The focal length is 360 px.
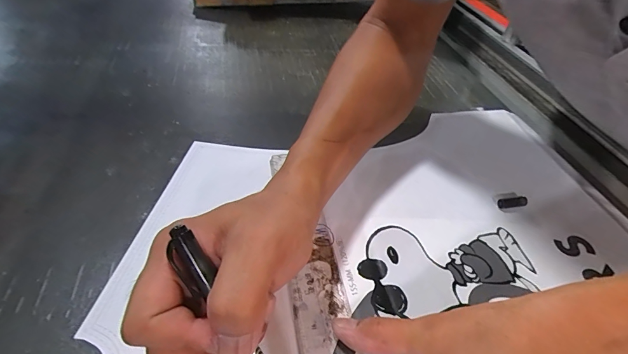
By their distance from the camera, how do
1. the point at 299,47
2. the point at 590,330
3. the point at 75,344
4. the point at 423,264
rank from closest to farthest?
the point at 590,330
the point at 75,344
the point at 423,264
the point at 299,47

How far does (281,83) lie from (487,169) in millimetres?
272

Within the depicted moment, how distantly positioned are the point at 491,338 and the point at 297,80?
0.379 m

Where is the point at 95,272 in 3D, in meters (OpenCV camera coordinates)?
(-0.156, 0.068, 0.257)

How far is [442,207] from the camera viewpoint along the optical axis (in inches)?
13.19

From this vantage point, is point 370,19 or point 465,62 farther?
point 465,62

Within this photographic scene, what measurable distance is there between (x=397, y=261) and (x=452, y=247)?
5.3cm

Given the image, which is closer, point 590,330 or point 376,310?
point 590,330

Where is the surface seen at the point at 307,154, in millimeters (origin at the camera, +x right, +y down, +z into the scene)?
(-5, -16, 256)

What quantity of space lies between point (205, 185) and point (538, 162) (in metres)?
0.354

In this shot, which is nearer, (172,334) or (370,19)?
(172,334)

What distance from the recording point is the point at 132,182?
0.325m

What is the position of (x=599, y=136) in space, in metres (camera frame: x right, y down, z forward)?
(0.352, -0.050, 0.445)

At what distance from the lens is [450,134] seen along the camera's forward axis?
1.397 ft

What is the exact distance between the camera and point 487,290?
0.275m

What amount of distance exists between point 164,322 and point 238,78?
0.367 m

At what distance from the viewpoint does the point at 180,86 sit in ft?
1.444

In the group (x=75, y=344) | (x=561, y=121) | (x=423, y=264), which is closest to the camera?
(x=75, y=344)

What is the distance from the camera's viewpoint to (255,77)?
47.9 centimetres

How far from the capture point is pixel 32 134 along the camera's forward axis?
1.201ft

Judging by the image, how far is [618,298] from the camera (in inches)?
7.79

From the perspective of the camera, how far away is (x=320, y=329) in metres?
0.242

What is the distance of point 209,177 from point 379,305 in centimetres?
19.0
